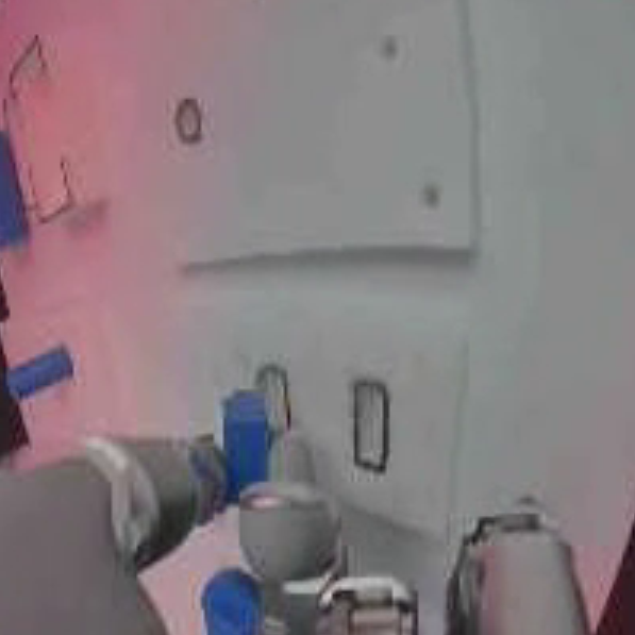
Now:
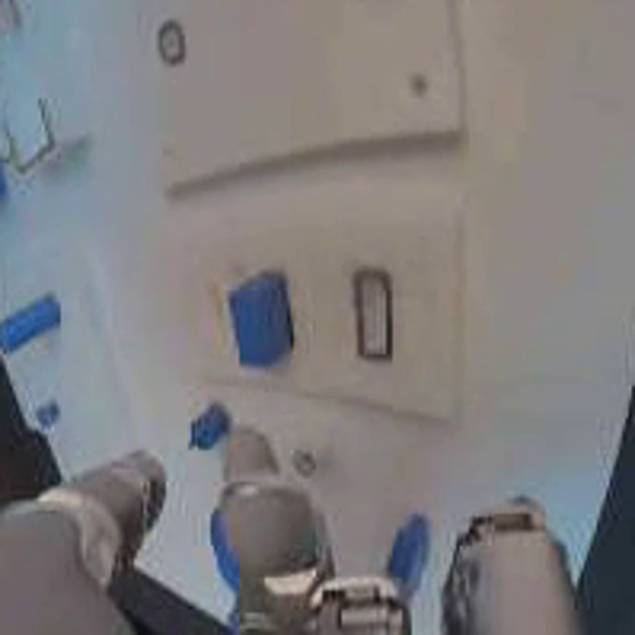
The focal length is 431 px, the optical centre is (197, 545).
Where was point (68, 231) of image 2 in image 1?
[84, 289]
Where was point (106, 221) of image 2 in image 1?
[121, 287]
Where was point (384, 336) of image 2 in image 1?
[380, 447]
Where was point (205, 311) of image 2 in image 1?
[210, 392]
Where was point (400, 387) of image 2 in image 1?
[393, 500]
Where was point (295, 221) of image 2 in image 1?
[300, 320]
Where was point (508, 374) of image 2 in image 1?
[504, 499]
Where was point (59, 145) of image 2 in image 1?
[78, 204]
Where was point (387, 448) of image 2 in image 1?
[379, 553]
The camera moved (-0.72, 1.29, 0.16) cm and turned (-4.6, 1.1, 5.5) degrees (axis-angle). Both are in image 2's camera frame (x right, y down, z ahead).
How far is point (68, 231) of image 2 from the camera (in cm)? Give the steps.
Same point in image 1: (84, 289)
Lens distortion: too large to triangulate
Estimated depth ≈ 19.7 cm
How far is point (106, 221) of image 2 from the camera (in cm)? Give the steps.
Same point in image 1: (121, 287)
Lens distortion: too large to triangulate
Estimated depth ≈ 17.8 cm
